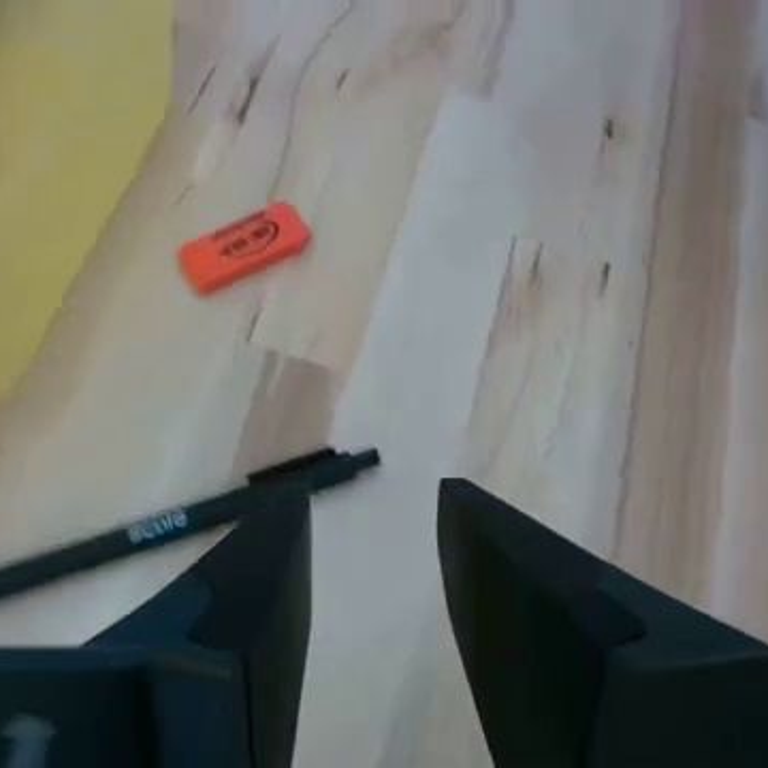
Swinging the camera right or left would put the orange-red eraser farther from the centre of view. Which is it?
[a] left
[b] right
[b]
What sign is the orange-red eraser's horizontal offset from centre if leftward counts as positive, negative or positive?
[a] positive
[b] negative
[a]
